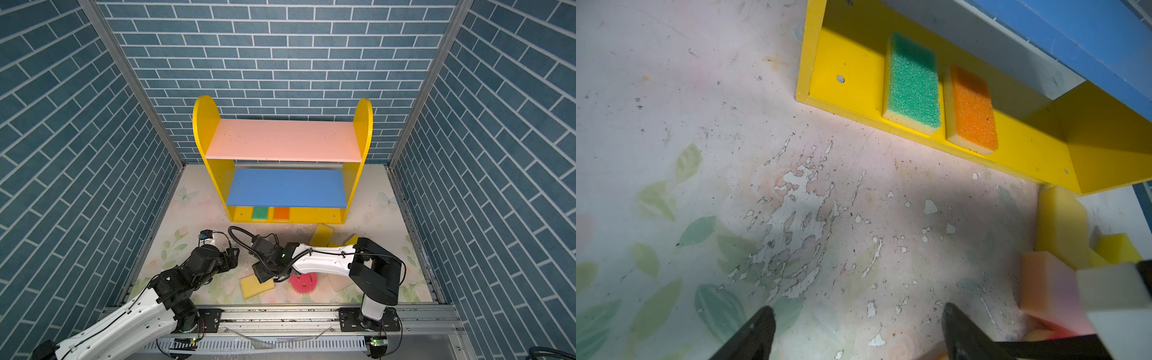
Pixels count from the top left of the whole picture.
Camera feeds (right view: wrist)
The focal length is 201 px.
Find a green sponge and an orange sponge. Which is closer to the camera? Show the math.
Green sponge: pixel (914, 84), depth: about 24.3 cm
Orange sponge: pixel (974, 109), depth: about 27.5 cm
Compare the depths: 24.3 < 27.5
Answer: green sponge
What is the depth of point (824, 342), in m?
0.164
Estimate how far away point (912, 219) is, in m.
0.230
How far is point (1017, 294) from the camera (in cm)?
25.6
